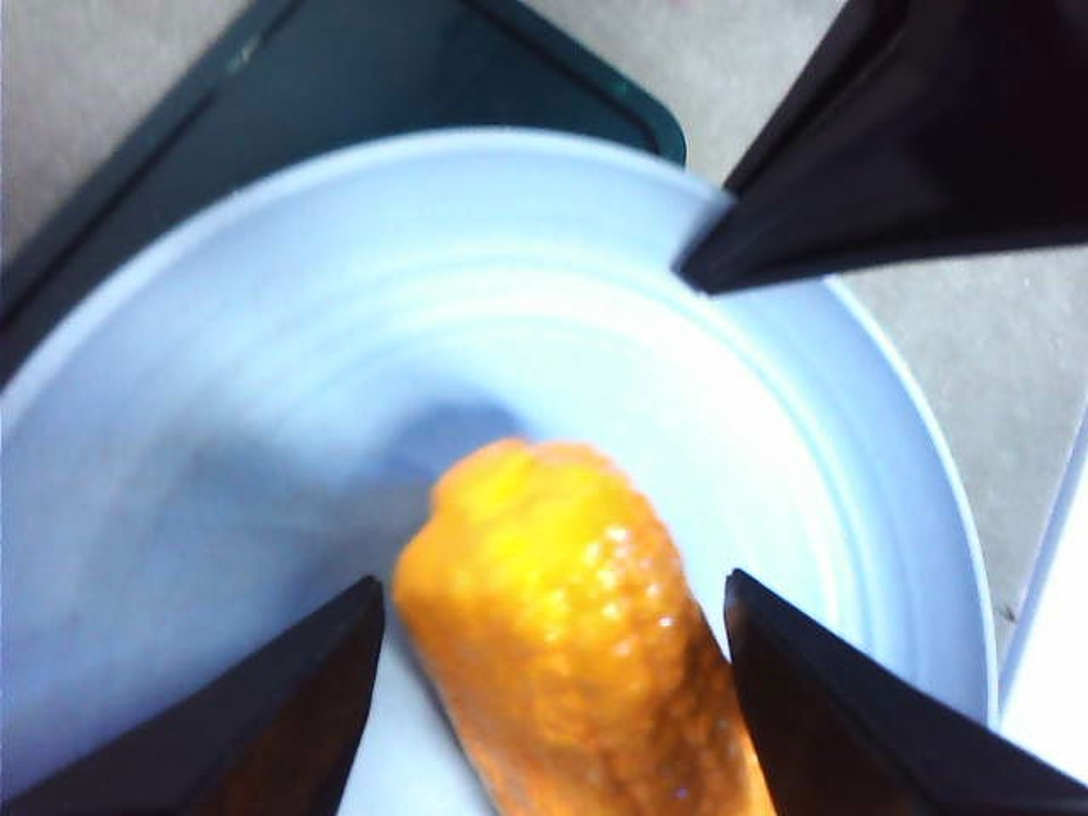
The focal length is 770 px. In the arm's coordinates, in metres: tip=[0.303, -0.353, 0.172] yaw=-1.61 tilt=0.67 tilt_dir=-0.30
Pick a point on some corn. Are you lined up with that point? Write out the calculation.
Corn: at (578, 646)
Spot straight below the gripper: (562, 594)
Error right in the picture ≈ 0.000 m
Error up in the picture ≈ -0.008 m
Picture right, in the arm's axes = (cos(yaw), sin(yaw)) = (cos(-1.61), sin(-1.61)) = (-0.039, -0.999)
Picture up, in the arm's axes = (-sin(yaw), cos(yaw)) = (0.999, -0.039)
Move = error right · picture right + error up · picture up = 0.000 · (-0.039, -0.999) + (-0.008) · (0.999, -0.039) = (-0.008, 0.000) m
New position = tip + move = (0.303, -0.353) + (-0.008, 0.000) = (0.295, -0.353) m
Length of the move = √((-0.008)² + 0.000²) = 0.008 m
Lined up (within 0.02 m)? 0.008 < 0.02, so yes
